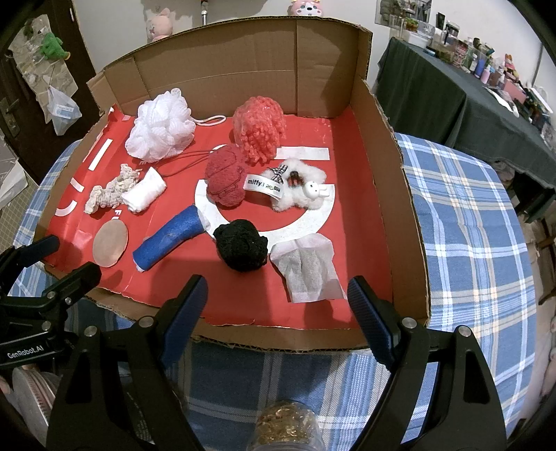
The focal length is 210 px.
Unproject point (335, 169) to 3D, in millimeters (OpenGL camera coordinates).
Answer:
(61, 55, -214)

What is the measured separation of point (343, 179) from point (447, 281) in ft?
0.479

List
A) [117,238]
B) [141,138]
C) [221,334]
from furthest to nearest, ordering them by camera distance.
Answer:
[141,138]
[117,238]
[221,334]

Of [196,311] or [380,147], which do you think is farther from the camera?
[380,147]

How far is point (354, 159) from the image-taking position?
198mm

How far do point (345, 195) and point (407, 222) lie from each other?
89 millimetres

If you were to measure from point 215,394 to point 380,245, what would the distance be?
6.54 inches

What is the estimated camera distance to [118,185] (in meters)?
0.194

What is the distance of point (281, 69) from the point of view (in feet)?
0.676

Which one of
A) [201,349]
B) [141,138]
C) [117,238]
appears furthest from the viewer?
[141,138]

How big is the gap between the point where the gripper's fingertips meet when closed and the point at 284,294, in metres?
0.030

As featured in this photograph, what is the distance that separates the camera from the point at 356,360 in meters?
0.125

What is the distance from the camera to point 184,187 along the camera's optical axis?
210 millimetres

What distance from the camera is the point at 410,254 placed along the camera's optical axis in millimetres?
101

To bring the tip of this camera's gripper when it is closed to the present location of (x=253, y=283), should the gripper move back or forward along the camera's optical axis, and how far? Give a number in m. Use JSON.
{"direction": "forward", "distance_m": 0.029}

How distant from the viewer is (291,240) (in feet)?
0.576

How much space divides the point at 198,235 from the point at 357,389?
183 mm

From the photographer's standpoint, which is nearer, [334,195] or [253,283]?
[253,283]

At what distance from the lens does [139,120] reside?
0.197 metres

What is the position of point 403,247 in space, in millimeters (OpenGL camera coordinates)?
(75, -15, -110)

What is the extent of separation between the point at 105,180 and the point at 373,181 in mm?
308

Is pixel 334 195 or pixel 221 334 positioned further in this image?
pixel 334 195

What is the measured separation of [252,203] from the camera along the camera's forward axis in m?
0.196

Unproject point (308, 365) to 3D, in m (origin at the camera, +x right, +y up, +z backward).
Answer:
(0.022, -0.102, -0.125)

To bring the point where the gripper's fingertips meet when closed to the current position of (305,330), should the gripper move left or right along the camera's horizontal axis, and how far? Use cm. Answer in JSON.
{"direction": "right", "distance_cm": 1.9}

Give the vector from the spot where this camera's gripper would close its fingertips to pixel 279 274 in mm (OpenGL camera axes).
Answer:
(1, -5, -32)

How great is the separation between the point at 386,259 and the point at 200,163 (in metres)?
0.208
